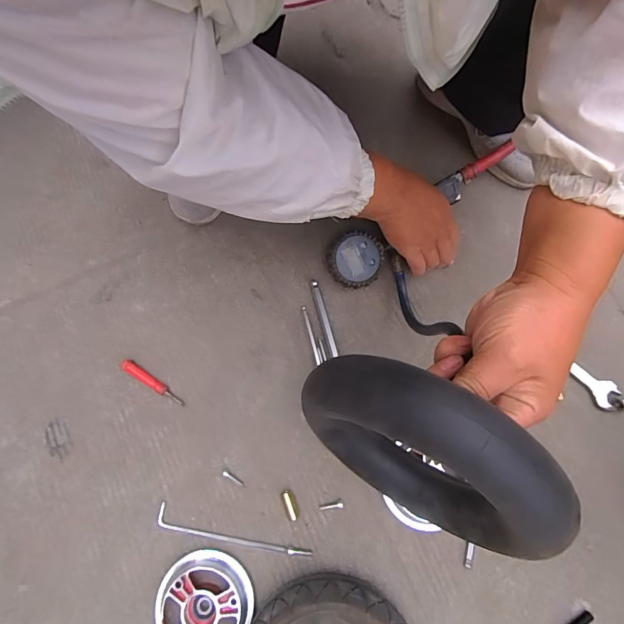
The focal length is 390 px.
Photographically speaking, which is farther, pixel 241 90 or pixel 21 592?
pixel 21 592

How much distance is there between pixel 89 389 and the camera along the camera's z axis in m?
0.489

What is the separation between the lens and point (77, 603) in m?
0.432

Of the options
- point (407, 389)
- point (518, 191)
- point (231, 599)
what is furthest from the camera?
point (518, 191)

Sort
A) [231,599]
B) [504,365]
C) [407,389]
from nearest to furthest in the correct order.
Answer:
[407,389], [504,365], [231,599]

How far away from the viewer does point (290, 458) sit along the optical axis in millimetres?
468

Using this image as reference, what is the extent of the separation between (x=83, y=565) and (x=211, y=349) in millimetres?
277

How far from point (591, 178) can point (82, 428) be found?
0.556 meters

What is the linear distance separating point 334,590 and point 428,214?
1.331 ft

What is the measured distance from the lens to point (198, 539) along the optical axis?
45.1 cm

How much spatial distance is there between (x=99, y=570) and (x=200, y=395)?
217 mm

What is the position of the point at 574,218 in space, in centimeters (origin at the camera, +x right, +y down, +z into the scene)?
(15.8, -5.6, 23.6)

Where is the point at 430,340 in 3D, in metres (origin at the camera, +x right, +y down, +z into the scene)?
(0.152, 0.037, 0.504)

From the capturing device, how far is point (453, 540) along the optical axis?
0.448 metres

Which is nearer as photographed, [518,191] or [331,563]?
[331,563]

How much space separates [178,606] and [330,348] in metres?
0.321

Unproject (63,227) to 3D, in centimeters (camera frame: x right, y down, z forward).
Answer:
(-35.1, -12.0, 55.4)

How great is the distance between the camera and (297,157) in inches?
10.66

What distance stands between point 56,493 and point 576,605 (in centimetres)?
60.4

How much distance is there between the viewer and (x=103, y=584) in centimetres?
43.6

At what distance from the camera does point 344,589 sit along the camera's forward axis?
0.397m

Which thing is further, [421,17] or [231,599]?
[231,599]

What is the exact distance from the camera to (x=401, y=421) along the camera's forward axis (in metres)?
0.193
